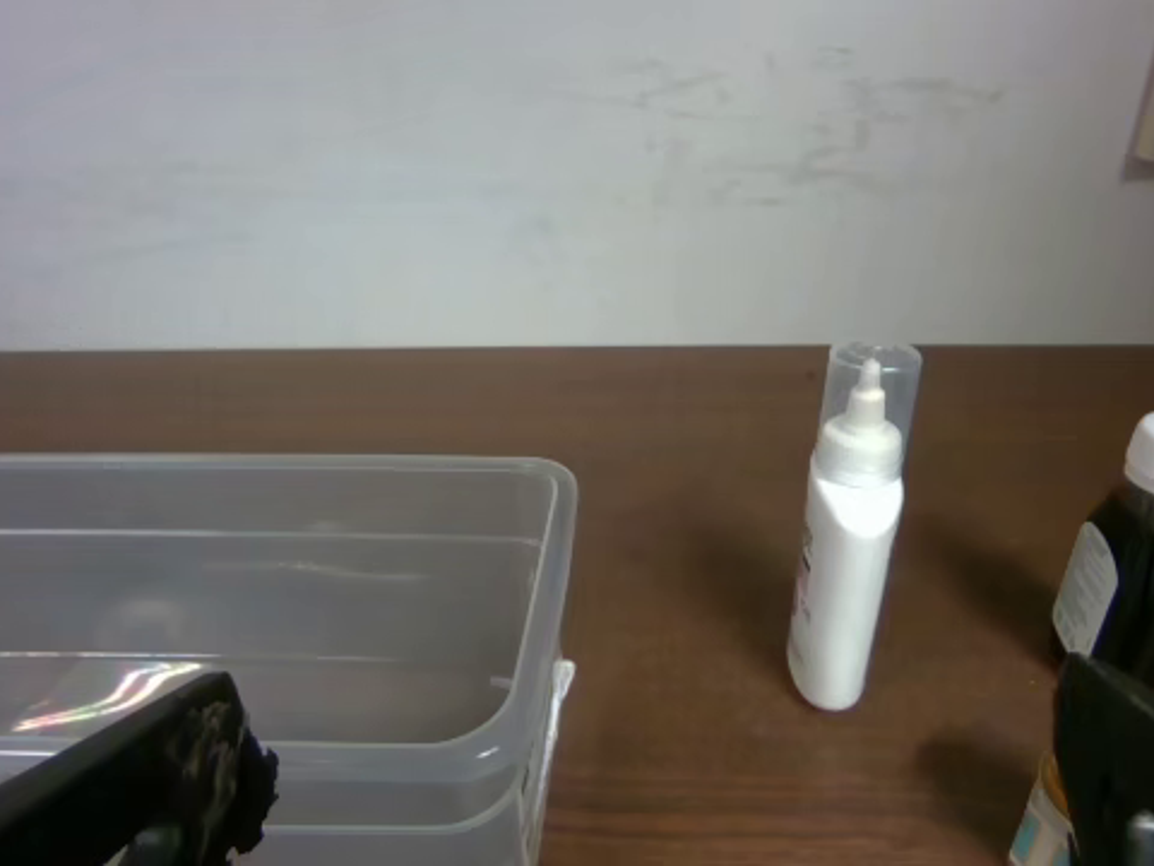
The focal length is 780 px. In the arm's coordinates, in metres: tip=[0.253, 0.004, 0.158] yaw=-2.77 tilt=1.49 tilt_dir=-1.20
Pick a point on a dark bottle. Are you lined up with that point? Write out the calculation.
Dark bottle: at (1152, 552)
Where the gripper would land, going straight down: below the image
Gap right in the image ≈ 0.187 m
Gap up in the image ≈ 0.156 m
Image right, in the arm's axes = (cos(yaw), sin(yaw)) = (cos(-2.77), sin(-2.77)) = (-0.932, -0.363)
Image up, in the arm's axes = (-sin(yaw), cos(yaw)) = (0.363, -0.932)
Move = gap right * image right + gap up * image up = 0.187 * (-0.932, -0.363) + 0.156 * (0.363, -0.932) = (-0.118, -0.213) m
New position = tip + move = (0.253, 0.004) + (-0.118, -0.213) = (0.135, -0.209) m
Distance to move = sqrt((-0.118)^2 + (-0.213)^2) = 0.244 m
Lined up (within 0.02 m)? 0.244 >= 0.02, so no
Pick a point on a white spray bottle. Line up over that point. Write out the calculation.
White spray bottle: at (854, 535)
Where the gripper would land, going straight down: below the image
Gap right in the image ≈ 0.077 m
Gap up in the image ≈ 0.144 m
Image right, in the arm's axes = (cos(yaw), sin(yaw)) = (cos(-2.77), sin(-2.77)) = (-0.932, -0.363)
Image up, in the arm's axes = (-sin(yaw), cos(yaw)) = (0.363, -0.932)
Move = gap right * image right + gap up * image up = 0.077 * (-0.932, -0.363) + 0.144 * (0.363, -0.932) = (-0.019, -0.162) m
New position = tip + move = (0.253, 0.004) + (-0.019, -0.162) = (0.234, -0.158) m
Distance to move = sqrt((-0.019)^2 + (-0.162)^2) = 0.163 m
Lined up before moving (within 0.02 m)? 0.163 >= 0.02, so no
